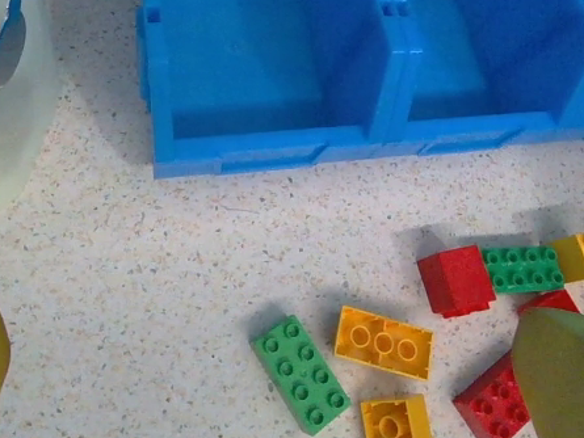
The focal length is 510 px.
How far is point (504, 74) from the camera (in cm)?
42.4
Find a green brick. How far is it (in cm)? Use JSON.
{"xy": [293, 361], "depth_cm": 31.3}
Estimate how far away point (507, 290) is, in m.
0.357
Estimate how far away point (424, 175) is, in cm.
40.3
